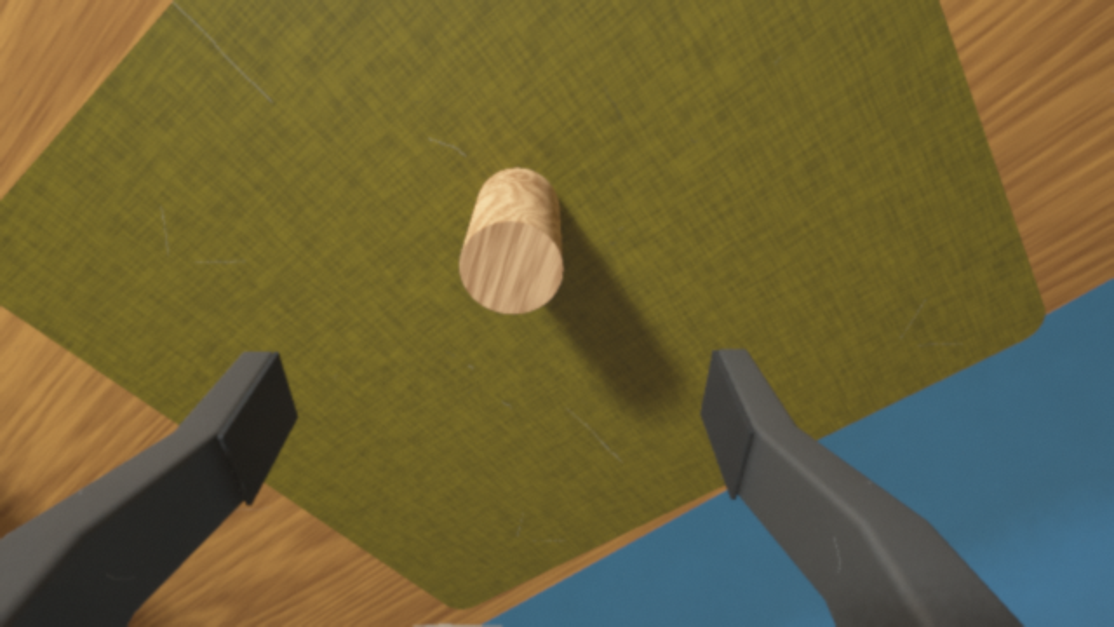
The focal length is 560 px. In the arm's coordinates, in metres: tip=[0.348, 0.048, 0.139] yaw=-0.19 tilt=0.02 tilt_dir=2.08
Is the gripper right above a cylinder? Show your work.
Cylinder: at (514, 242)
Going straight down, the gripper lands at: (513, 262)
Offset right in the image ~ 0.000 m
Offset up in the image ~ 0.008 m
Image right, in the arm's axes = (cos(yaw), sin(yaw)) = (cos(-0.19), sin(-0.19)) = (0.982, -0.189)
Image up, in the arm's axes = (-sin(yaw), cos(yaw)) = (0.189, 0.982)
Move = offset right * image right + offset up * image up = 0.000 * (0.982, -0.189) + 0.008 * (0.189, 0.982) = (0.002, 0.008) m
New position = tip + move = (0.348, 0.048) + (0.002, 0.008) = (0.350, 0.056) m
Distance to move = sqrt(0.002**2 + 0.008**2) = 0.008 m
Lined up (within 0.02 m)? 0.008 < 0.02, so yes
